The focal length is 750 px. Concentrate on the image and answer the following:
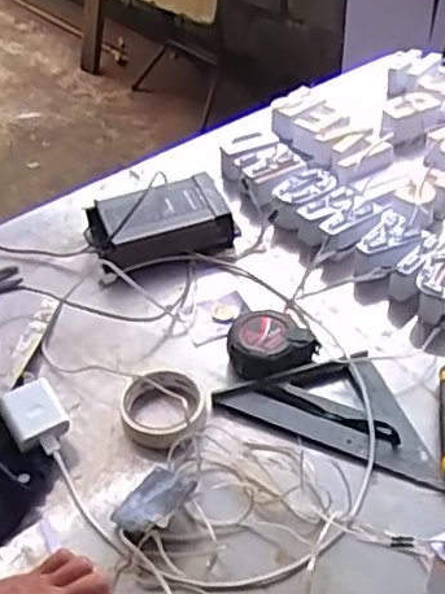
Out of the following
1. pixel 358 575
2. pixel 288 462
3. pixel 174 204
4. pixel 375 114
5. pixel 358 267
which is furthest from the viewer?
pixel 375 114

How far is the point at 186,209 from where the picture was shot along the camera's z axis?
1009 millimetres

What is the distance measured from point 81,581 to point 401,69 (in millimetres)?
1006

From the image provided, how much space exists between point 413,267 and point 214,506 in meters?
0.37

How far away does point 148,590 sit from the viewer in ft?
2.13

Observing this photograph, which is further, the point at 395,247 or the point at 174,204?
the point at 174,204

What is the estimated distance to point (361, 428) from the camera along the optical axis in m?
0.77

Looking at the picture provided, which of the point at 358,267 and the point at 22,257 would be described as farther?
the point at 22,257

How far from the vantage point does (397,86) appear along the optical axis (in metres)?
1.28

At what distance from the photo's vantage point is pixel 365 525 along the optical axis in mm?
677

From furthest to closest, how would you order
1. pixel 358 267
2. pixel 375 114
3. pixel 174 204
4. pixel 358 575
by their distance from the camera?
pixel 375 114, pixel 174 204, pixel 358 267, pixel 358 575

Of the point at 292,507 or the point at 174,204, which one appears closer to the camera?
the point at 292,507

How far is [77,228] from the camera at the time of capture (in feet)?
3.39

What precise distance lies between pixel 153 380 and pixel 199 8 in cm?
230.1

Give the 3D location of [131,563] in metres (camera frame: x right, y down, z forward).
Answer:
(-0.082, 0.239, 0.665)

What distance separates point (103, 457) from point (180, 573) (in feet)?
0.55

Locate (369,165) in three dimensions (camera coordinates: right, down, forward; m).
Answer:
(0.210, -0.189, 1.094)

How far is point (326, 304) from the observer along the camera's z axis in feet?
3.07

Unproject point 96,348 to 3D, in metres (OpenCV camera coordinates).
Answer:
(-0.147, 0.060, 0.863)

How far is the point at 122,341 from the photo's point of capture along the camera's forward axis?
857 millimetres

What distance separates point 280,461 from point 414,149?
61.7 centimetres

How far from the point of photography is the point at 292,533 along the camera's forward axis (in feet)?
2.23

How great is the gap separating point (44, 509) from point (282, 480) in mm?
238
